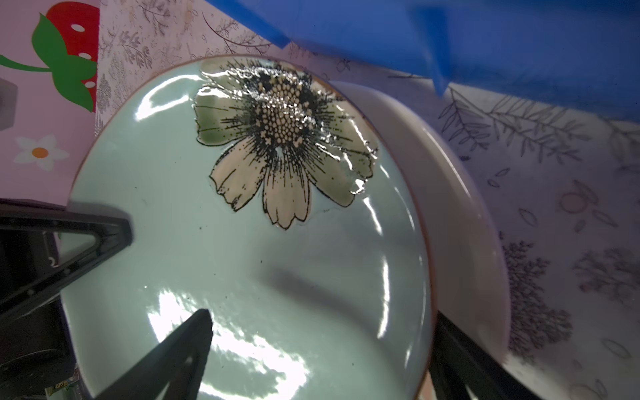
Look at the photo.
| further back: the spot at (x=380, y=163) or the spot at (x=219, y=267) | The spot at (x=219, y=267) |
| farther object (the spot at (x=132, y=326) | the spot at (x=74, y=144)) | The spot at (x=74, y=144) |
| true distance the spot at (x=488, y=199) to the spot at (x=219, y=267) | 5.7 inches |
